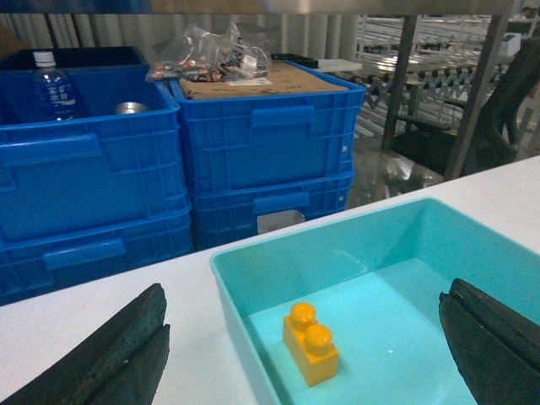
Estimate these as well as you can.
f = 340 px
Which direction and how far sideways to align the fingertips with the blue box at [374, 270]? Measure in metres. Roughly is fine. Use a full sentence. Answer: Compared with the fingertips, the blue box at [374, 270] sits off to the side by 0.13 m right.
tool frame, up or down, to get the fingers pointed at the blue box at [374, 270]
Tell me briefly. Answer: Move the gripper down.
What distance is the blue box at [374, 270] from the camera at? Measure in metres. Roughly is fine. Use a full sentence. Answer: The range from the camera to the blue box at [374, 270] is 0.48 m.
